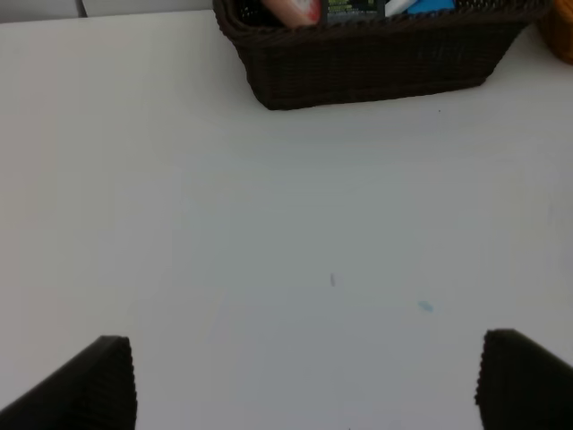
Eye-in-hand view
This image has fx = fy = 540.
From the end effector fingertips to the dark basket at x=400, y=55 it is 340 millimeters.
